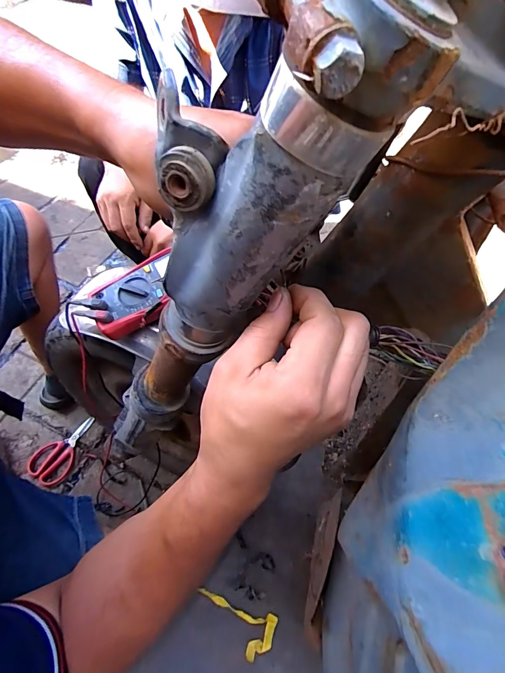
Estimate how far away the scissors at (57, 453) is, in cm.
89.2
